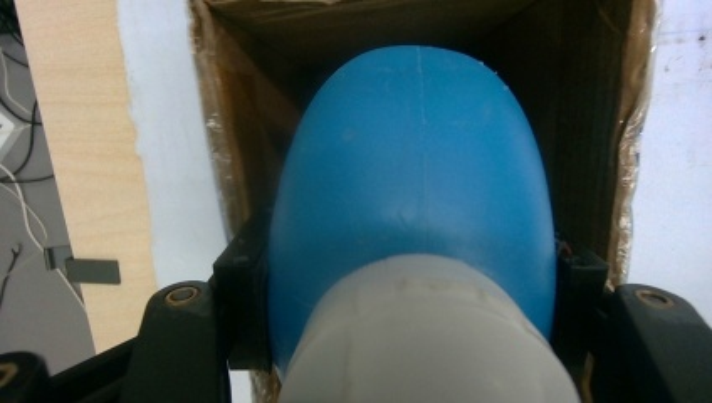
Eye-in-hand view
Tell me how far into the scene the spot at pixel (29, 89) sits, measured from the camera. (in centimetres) 91.5 centimetres
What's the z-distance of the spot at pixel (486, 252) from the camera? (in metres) 0.069 metres
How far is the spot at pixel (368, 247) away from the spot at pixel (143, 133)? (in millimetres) 254 millimetres
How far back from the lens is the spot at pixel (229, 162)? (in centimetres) 8.9 centimetres
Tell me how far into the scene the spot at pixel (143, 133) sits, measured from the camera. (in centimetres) 26.1 centimetres
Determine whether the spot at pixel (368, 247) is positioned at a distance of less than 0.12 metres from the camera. Yes
